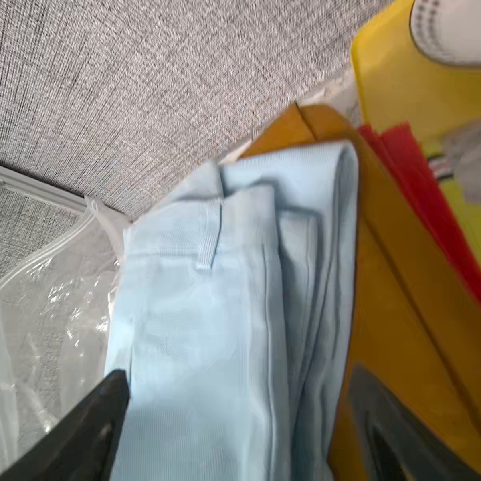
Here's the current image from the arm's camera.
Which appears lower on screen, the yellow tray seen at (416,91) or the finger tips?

The finger tips are lower in the shot.

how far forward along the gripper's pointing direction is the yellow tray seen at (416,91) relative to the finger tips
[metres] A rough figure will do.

0.30 m forward.

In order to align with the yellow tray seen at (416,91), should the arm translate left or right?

For the yellow tray seen at (416,91), it's right.

